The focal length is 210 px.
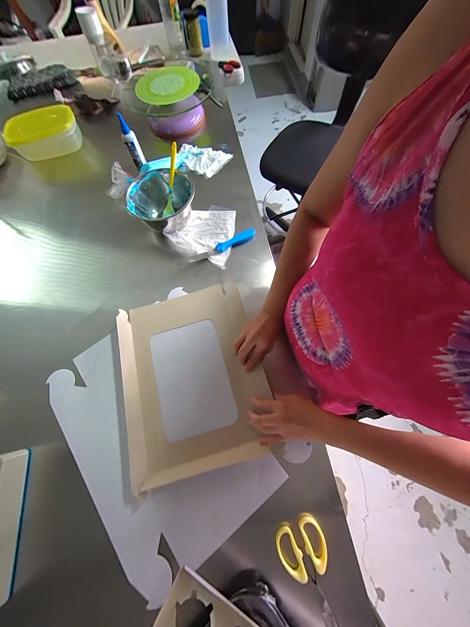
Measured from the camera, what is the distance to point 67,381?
46.5 centimetres

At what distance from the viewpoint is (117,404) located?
470mm

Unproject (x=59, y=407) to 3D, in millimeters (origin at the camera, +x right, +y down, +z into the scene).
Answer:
(-366, 195, 443)

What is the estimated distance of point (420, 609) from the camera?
87.2 cm

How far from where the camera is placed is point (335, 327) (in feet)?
0.89

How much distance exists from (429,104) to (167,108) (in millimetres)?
799

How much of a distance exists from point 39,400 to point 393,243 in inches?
32.42

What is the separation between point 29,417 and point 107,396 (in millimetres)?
283

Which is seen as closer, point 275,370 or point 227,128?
point 275,370

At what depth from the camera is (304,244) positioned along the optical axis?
15.12 inches

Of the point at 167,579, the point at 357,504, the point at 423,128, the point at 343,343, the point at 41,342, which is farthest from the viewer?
the point at 357,504

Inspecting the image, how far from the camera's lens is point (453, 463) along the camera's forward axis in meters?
0.25

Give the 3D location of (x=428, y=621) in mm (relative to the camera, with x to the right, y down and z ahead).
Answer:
(785, 1248, 863)

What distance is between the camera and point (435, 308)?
15.5cm

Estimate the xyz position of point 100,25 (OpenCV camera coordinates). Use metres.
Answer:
(-0.578, -1.232, 0.911)

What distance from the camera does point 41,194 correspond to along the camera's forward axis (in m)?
0.81

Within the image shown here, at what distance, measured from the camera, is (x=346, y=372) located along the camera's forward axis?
0.26 meters

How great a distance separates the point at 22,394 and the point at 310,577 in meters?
0.74

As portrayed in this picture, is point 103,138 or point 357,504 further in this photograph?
point 357,504

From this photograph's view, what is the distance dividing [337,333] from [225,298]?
28.6cm

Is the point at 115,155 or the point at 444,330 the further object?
the point at 115,155

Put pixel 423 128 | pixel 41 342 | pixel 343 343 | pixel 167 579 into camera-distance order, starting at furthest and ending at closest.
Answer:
pixel 41 342
pixel 167 579
pixel 343 343
pixel 423 128

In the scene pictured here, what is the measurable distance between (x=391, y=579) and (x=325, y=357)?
52.33 inches
